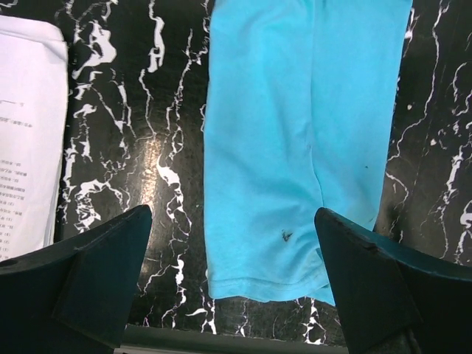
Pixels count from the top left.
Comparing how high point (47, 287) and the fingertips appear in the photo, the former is lower.
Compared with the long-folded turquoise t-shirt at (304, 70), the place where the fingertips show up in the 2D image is lower.
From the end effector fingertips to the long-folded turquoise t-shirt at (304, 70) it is 19.1 centimeters.
